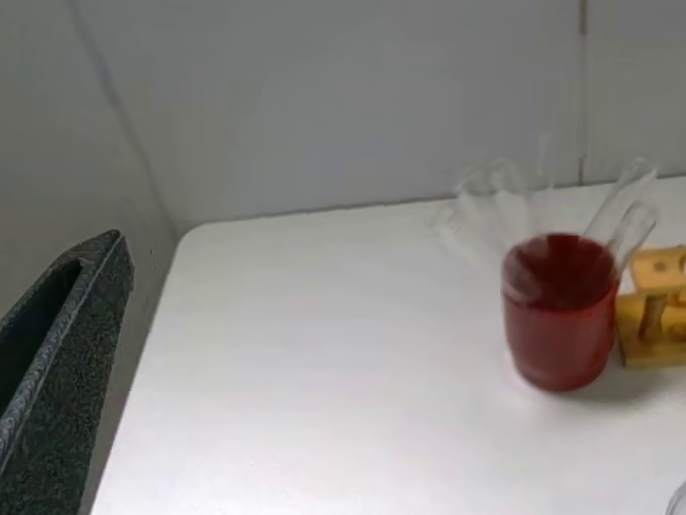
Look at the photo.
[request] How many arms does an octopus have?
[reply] Eight arms
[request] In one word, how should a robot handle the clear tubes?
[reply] Gently
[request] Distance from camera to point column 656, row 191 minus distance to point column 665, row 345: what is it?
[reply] Around 132 millimeters
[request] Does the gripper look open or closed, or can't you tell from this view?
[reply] Can't tell from this view
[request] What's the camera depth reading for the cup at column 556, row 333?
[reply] Around 511 millimeters
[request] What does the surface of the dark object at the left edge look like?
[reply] Speckled and grainy
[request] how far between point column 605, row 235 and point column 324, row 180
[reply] Around 260 millimeters
